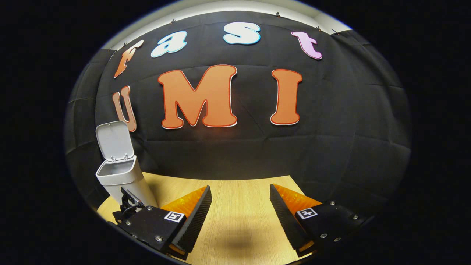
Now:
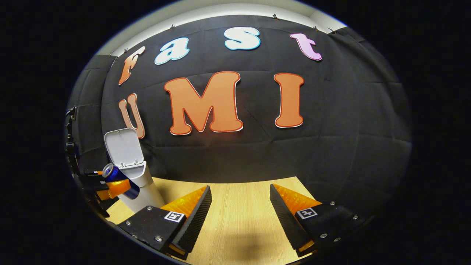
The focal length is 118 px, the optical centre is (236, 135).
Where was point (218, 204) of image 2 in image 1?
hidden
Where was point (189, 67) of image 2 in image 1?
[185, 59]
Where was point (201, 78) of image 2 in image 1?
[196, 71]
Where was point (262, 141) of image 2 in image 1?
[256, 138]
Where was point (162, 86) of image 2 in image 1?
[156, 78]
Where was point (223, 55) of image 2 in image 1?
[221, 49]
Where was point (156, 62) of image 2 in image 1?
[152, 54]
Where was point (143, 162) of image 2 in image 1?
[133, 157]
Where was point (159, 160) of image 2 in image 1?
[150, 154]
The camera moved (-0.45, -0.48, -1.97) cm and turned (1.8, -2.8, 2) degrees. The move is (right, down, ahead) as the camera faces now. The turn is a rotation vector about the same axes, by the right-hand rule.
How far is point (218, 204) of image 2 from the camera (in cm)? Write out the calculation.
In image 1: hidden, so can't triangulate
Depth by eye ≈ 46.3 cm
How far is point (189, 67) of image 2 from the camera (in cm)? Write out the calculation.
In image 1: (185, 59)
Lens distortion: too large to triangulate
Depth by eye ≈ 43.5 cm
